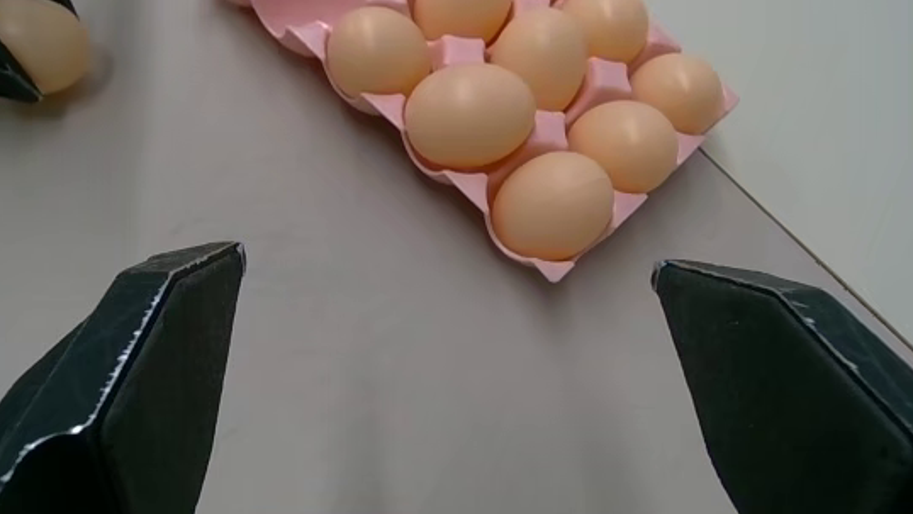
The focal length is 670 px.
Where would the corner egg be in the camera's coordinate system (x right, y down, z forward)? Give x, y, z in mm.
54, -10, 241
